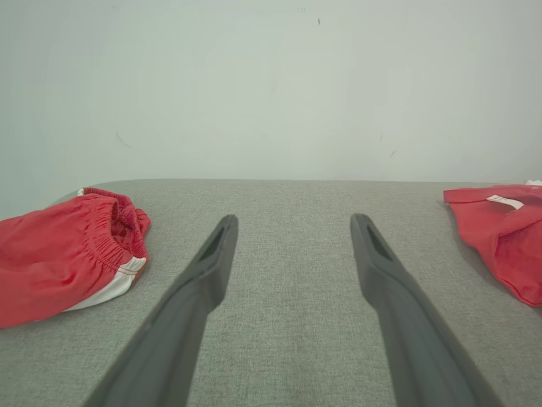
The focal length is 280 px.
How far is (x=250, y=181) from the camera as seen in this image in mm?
462

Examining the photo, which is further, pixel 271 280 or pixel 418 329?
pixel 271 280

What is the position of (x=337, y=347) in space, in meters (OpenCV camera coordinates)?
(0.050, 0.107, 0.200)

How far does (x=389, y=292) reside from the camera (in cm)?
7.3

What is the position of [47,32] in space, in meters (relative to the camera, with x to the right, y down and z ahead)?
(-0.419, -0.321, 0.542)

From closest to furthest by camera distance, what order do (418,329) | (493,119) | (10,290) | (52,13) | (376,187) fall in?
(418,329) < (10,290) < (376,187) < (52,13) < (493,119)

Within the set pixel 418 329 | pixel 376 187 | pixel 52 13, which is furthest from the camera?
pixel 52 13

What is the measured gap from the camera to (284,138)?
0.616m

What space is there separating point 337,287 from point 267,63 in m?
0.469

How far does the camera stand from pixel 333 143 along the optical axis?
618mm

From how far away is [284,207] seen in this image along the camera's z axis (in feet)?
1.228

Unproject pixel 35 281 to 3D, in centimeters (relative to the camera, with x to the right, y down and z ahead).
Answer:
(-17.5, 5.8, 21.1)

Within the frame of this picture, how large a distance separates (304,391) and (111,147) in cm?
63.7

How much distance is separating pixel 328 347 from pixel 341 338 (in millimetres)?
12

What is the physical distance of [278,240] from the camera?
307 mm

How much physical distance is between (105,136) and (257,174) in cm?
33.4

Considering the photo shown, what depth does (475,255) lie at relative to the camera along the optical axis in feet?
0.911

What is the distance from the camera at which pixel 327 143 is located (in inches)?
24.35

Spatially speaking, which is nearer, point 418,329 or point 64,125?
point 418,329

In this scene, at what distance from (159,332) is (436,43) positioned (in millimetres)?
675

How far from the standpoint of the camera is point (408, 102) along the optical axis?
0.577 metres

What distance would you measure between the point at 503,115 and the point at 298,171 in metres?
0.472

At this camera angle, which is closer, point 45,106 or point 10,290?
point 10,290
